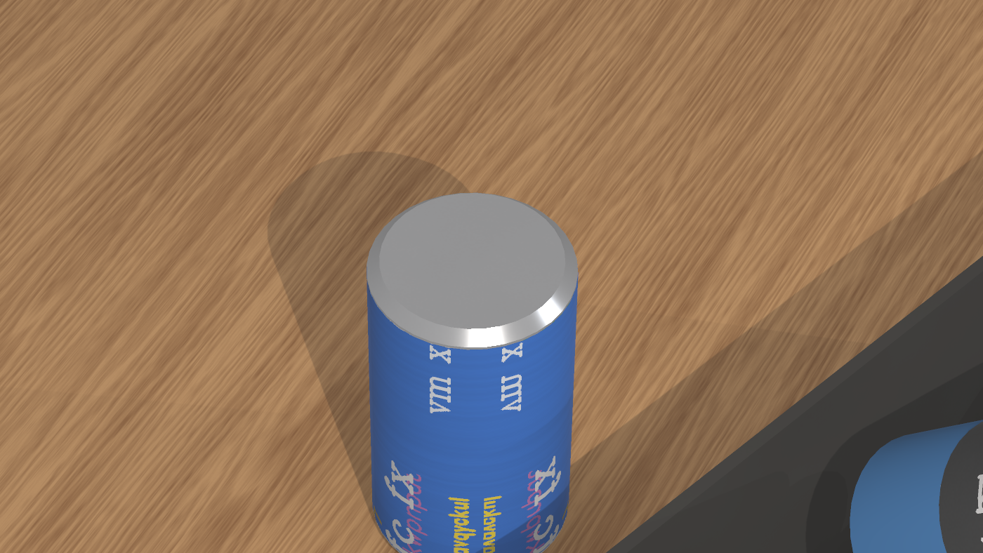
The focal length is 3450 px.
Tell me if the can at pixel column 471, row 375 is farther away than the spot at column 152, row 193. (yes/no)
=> no
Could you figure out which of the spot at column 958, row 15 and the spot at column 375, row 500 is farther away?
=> the spot at column 958, row 15
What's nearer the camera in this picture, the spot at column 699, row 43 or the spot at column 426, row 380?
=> the spot at column 426, row 380
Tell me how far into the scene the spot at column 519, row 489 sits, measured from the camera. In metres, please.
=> 1.11 meters
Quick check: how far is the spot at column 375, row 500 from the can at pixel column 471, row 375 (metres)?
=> 0.10 meters
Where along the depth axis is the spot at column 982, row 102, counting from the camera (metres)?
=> 1.30 meters
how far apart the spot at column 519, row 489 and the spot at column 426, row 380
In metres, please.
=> 0.06 meters
